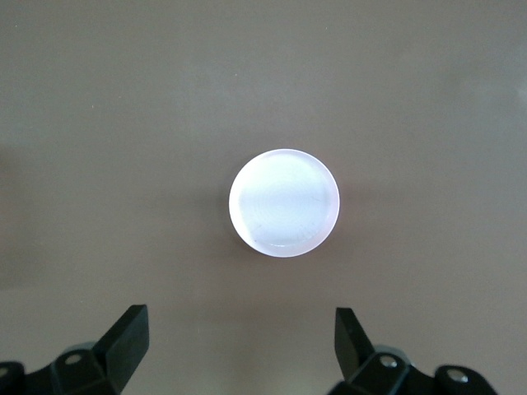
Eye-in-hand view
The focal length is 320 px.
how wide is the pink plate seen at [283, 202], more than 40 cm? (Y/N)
N
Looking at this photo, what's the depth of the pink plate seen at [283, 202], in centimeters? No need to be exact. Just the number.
55
